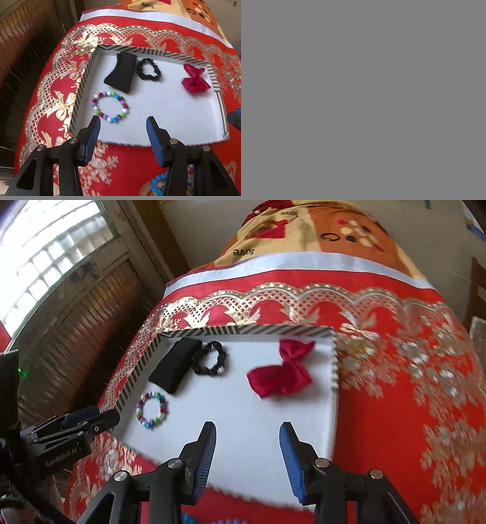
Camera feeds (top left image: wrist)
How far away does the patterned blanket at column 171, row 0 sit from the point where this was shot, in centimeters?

It's about 32.7cm away.

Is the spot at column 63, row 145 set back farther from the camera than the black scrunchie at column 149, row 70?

No.

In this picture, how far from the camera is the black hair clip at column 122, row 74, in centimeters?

It's roughly 23.7cm from the lens.

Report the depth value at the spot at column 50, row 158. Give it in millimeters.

Close to 65mm.

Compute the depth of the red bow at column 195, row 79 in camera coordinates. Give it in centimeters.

Close to 24.4cm.

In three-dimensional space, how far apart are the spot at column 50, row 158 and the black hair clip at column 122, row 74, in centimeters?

~20.4cm

